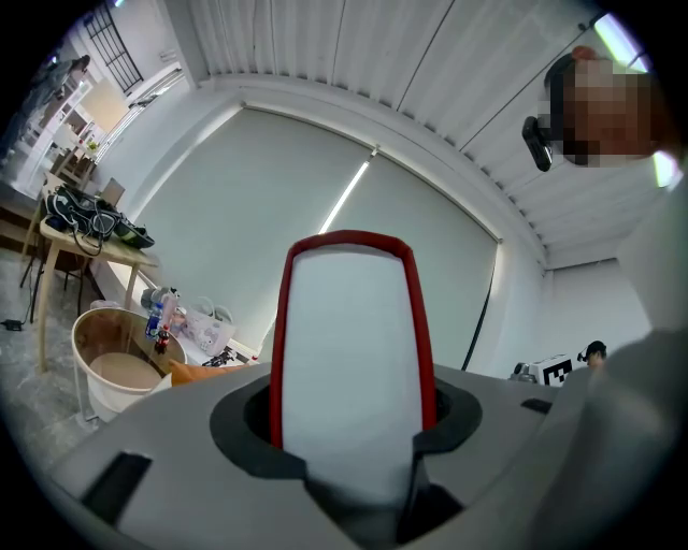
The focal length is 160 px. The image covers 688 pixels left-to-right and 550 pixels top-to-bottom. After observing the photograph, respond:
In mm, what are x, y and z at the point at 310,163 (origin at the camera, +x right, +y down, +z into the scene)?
(-301, -961, 1220)

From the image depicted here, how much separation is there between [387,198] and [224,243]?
134.8cm

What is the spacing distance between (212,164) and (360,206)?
1427 mm

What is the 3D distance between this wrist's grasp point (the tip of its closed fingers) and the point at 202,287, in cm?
136.3

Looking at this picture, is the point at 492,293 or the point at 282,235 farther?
the point at 492,293

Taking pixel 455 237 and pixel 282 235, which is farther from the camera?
pixel 455 237

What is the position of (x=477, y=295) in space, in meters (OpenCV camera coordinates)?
(1.280, 0.201, 1.306)

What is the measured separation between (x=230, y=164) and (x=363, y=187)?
120.9cm

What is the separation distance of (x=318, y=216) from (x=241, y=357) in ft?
3.908

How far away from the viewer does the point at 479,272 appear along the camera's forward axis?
4.416ft

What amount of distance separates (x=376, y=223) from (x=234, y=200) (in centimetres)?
115.0

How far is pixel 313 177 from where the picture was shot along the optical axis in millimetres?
1208

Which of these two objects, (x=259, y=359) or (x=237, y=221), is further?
(x=237, y=221)

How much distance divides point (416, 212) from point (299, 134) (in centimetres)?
133.3

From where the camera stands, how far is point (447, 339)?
1.194 metres

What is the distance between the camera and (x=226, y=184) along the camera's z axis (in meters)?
1.075

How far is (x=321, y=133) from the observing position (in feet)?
4.199

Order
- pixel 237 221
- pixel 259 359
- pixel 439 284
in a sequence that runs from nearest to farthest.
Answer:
pixel 259 359 → pixel 237 221 → pixel 439 284

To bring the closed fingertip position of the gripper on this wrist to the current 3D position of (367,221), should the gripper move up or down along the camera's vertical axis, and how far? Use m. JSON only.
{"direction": "up", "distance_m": 0.469}

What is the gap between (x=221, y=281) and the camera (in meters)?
1.004

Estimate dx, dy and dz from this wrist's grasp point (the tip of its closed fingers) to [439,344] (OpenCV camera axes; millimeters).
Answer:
(770, 521, 1067)

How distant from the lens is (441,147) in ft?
3.708

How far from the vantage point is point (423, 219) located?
1305 mm

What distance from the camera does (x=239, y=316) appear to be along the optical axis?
39.77 inches

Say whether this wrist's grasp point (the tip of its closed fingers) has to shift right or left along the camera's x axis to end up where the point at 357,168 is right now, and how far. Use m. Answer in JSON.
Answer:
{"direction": "right", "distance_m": 0.101}

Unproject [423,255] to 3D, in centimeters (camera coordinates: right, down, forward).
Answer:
(64.0, -16.5, 125.4)

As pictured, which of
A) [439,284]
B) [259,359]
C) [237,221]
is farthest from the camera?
[439,284]
